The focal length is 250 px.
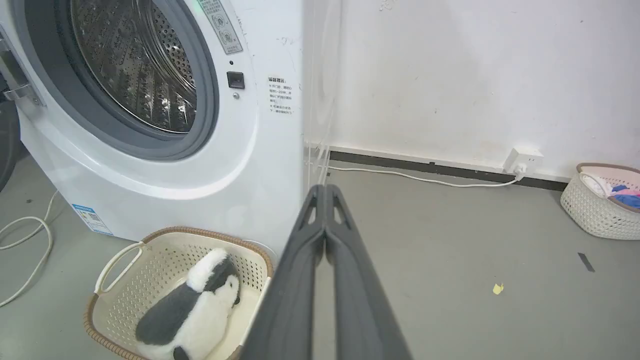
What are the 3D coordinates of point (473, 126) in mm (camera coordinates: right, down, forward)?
(524, -169, 817)

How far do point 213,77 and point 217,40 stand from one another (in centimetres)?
5.2

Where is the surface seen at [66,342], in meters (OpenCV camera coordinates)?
(-0.527, 0.350, 0.479)

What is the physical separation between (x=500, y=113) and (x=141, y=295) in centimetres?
110.6

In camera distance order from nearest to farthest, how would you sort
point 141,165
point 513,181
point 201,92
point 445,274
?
1. point 201,92
2. point 141,165
3. point 445,274
4. point 513,181

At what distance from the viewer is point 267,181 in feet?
1.35

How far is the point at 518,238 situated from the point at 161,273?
0.99 metres

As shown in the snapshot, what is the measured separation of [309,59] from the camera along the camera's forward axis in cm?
31.3

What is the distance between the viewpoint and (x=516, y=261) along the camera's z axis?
67.2 cm

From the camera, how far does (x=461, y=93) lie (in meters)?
0.76

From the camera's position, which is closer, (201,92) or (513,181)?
(201,92)

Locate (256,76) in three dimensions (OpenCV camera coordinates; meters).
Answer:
(-0.076, -0.125, 0.307)

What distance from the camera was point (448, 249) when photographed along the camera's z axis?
700 mm

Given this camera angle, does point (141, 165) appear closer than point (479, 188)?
Yes

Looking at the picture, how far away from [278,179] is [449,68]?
0.65 m

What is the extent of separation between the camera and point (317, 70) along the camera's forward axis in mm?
375

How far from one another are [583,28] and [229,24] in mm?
908

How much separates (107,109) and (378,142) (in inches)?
30.60

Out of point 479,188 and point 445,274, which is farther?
point 479,188

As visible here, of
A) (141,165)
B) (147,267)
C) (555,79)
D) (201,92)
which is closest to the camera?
(201,92)

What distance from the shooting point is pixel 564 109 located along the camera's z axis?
738mm

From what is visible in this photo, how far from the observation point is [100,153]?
481mm

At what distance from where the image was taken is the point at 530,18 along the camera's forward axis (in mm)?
623
